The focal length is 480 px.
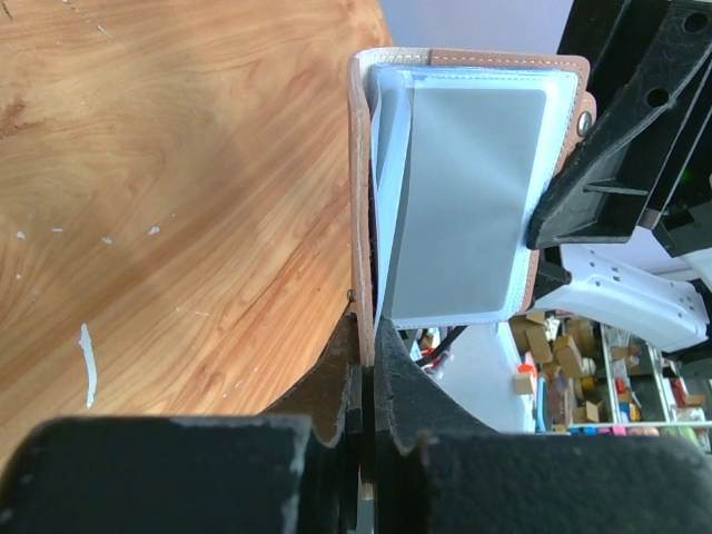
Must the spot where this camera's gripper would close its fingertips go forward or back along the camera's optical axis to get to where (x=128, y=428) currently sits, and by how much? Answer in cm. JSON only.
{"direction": "back", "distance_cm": 11.5}

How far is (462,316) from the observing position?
7.61 inches

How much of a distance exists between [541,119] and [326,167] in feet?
0.848

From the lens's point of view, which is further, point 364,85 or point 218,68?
point 218,68

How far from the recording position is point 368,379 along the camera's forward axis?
0.318ft

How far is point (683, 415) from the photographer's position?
3850 millimetres

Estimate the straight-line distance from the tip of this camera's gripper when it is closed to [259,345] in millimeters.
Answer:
156

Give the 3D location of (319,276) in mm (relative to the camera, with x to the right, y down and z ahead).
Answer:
(-27, 7, 362)

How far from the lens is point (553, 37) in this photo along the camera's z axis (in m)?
0.591

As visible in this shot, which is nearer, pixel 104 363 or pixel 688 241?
pixel 104 363

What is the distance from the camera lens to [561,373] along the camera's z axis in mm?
4180

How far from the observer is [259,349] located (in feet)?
0.948

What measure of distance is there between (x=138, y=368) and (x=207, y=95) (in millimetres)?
165

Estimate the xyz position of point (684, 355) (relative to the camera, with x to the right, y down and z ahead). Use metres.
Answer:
(0.331, 0.089, 0.468)

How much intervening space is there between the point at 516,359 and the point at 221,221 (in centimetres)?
74.7

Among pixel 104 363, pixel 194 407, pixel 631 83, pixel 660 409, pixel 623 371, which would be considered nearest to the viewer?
pixel 631 83

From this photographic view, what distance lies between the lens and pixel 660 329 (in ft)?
1.465

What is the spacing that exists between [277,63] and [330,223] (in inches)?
4.97

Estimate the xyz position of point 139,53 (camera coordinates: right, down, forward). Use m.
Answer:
(-0.111, -0.110, 0.251)

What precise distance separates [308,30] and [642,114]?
31.7cm

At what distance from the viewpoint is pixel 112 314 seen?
21.1 centimetres

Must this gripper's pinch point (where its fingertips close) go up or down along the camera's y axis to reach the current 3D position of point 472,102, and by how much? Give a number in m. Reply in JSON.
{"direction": "up", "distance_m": 0.070}

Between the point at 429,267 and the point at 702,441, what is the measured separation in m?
4.825

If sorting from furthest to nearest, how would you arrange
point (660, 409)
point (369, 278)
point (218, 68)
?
point (660, 409)
point (218, 68)
point (369, 278)

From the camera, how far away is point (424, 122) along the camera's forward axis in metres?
0.149

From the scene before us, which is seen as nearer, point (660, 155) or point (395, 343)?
point (395, 343)

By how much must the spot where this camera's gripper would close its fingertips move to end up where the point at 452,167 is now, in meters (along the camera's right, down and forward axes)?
(0.028, -0.052, 0.010)
